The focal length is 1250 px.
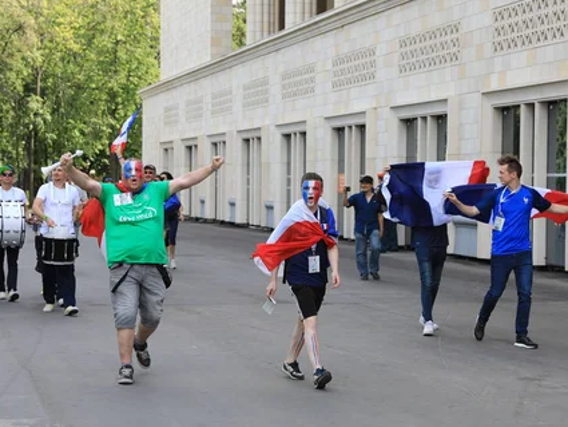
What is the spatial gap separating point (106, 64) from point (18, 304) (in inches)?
2434

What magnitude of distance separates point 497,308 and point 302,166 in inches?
821

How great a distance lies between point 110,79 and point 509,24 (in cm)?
5501

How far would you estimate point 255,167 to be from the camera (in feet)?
136

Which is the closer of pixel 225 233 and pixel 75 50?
pixel 225 233

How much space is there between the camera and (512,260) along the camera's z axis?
1223cm

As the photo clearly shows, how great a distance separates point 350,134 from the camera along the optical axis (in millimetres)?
32371

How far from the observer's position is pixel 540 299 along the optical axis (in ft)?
55.8

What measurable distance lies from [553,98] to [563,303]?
632 cm

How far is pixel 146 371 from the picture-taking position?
406 inches

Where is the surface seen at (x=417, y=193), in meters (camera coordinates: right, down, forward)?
(1.52, -0.23, 14.16)

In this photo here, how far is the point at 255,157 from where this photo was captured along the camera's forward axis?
41515 millimetres

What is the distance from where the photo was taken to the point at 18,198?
16274 millimetres

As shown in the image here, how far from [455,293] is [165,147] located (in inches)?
1520

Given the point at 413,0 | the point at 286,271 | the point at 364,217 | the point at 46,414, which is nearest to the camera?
the point at 46,414

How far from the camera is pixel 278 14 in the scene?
174 feet

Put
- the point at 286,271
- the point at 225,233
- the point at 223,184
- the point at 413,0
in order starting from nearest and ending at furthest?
the point at 286,271, the point at 413,0, the point at 225,233, the point at 223,184

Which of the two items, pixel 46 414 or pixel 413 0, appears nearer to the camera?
pixel 46 414

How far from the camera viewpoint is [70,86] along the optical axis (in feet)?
247

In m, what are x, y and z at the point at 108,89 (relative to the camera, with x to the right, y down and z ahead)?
(-10.61, -7.53, 75.92)

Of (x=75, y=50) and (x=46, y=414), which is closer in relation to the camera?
(x=46, y=414)

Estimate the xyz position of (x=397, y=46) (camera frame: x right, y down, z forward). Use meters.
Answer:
(2.63, -3.86, 28.84)

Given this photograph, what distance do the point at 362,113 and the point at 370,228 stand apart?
35.2 feet
